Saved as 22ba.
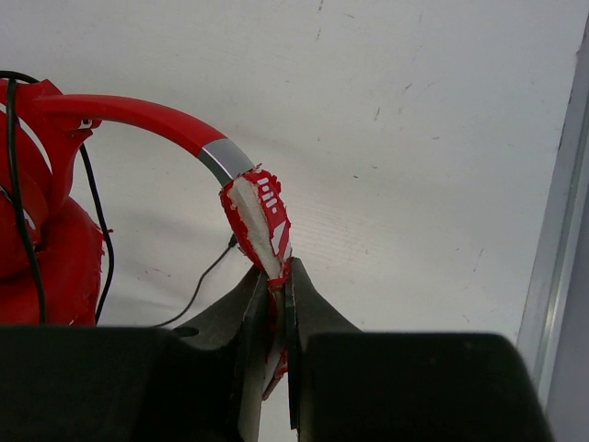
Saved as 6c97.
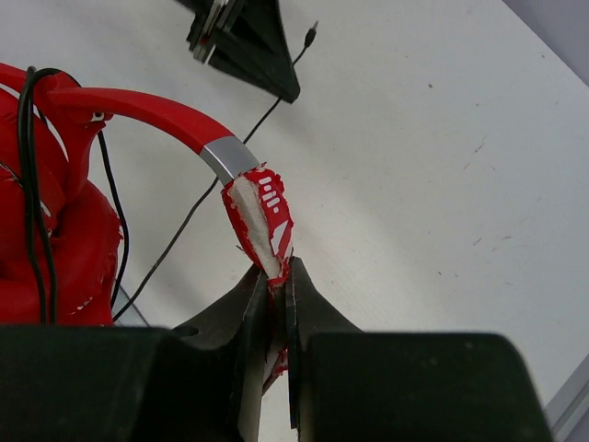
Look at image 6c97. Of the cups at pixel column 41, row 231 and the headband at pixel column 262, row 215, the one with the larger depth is the cups.
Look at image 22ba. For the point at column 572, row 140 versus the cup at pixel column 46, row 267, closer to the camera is the cup at pixel column 46, row 267.
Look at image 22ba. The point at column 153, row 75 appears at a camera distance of 36.2 cm.
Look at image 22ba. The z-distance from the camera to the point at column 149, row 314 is 33.4 cm.
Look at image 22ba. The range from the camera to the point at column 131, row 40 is 36.6 cm.
